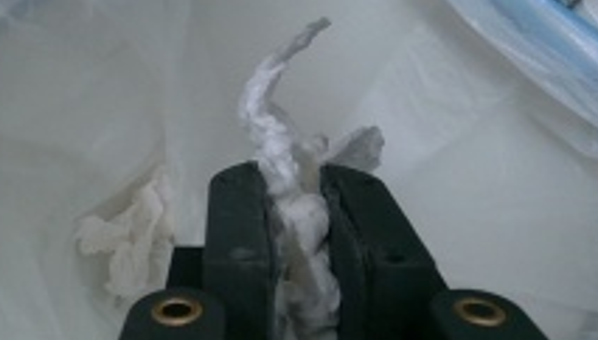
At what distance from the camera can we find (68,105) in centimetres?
24.4

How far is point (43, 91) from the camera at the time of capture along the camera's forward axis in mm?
216

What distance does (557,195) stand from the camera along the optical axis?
0.687ft

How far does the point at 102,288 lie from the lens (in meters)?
0.334

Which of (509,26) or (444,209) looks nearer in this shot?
(509,26)

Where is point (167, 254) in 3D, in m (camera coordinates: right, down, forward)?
(-0.078, 0.049, 0.352)

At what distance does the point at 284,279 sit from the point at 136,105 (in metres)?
0.214

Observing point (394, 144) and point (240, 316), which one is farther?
point (394, 144)

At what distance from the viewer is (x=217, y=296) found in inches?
3.02

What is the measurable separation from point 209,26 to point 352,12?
0.188ft

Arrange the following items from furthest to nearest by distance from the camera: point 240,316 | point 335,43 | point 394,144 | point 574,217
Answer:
point 394,144 > point 335,43 > point 574,217 > point 240,316

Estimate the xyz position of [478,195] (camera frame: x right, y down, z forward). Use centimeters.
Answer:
(7.0, 1.0, 24.9)

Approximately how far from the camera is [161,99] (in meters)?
0.285

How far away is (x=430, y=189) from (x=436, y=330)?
0.209 metres

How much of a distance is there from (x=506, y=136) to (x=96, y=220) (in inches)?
8.47

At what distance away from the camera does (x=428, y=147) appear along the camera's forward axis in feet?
0.880

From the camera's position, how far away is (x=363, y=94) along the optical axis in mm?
283

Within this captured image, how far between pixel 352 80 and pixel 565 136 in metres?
0.102

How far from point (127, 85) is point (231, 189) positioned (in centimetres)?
18.2

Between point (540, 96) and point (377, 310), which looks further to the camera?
point (540, 96)

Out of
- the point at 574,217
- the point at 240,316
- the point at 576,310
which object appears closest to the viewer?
the point at 240,316

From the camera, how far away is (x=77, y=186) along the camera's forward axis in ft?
0.989

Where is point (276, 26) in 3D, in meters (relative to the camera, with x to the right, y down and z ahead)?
(-0.010, -0.060, 0.257)
